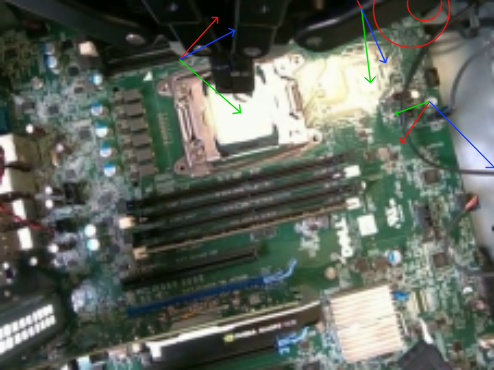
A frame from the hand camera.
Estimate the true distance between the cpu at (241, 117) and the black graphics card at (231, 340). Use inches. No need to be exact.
approx. 6 in
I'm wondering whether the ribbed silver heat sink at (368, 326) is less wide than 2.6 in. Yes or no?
yes
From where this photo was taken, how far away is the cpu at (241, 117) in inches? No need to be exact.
approx. 10 in
